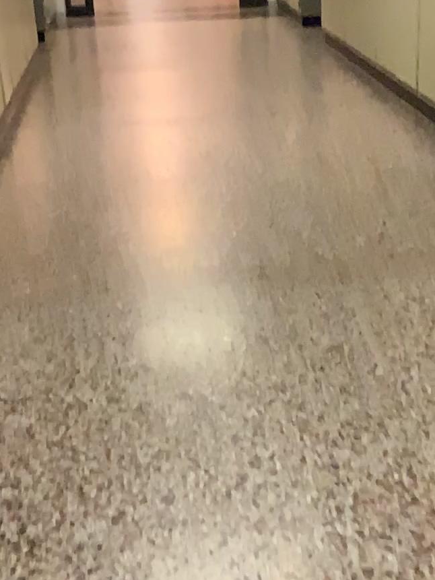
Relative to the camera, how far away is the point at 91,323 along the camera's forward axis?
373cm

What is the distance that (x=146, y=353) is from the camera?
347cm

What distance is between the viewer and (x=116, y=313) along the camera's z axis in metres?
3.81

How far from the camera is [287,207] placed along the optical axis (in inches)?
194

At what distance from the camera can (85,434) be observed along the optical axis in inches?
117

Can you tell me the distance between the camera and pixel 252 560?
92.6 inches

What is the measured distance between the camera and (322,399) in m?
3.11
